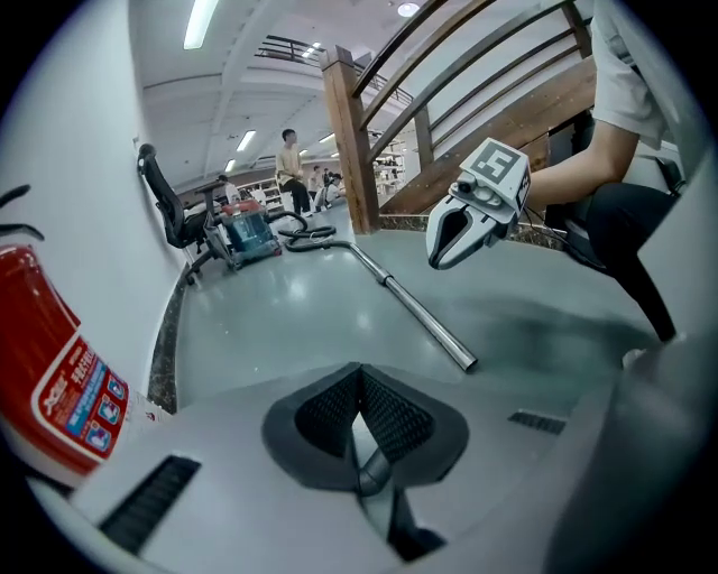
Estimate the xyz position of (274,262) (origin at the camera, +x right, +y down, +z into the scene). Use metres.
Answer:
(-0.542, -0.134, 1.009)

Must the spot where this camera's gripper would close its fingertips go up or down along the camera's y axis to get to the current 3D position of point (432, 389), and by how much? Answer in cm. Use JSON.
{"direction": "down", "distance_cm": 13.4}

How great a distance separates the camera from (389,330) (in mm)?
400

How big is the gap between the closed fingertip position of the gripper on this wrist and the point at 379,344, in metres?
0.273

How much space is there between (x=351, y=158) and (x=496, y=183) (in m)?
1.020

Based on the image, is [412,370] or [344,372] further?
[412,370]

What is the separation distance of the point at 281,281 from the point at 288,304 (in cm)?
22.0

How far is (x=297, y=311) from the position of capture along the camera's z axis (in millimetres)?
528

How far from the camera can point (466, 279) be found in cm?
51.5

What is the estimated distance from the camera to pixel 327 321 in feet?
1.523

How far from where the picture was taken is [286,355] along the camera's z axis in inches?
14.68

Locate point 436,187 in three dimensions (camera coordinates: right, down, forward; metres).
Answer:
(0.442, -0.549, 0.838)

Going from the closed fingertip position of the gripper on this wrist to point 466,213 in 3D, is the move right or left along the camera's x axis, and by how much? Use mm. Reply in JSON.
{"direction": "right", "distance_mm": 145}

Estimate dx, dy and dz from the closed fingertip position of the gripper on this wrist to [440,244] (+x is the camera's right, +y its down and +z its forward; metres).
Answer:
(0.109, -0.110, 0.118)

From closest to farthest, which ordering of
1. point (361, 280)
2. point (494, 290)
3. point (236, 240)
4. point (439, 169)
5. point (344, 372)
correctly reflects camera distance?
point (344, 372)
point (494, 290)
point (361, 280)
point (439, 169)
point (236, 240)

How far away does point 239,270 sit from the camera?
1.018m

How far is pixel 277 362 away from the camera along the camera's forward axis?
357 mm

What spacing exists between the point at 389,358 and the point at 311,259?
28.98 inches

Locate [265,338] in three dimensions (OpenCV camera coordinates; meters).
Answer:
(-0.269, 0.156, 0.436)

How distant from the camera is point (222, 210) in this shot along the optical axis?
924 millimetres

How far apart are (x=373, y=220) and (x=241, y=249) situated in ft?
3.115

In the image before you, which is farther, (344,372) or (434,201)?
(434,201)

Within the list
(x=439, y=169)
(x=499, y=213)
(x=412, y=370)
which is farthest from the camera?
(x=439, y=169)

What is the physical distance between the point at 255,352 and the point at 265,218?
1.052m

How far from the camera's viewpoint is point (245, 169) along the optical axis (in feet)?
13.512

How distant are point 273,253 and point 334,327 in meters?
0.968

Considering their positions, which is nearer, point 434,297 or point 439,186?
point 434,297
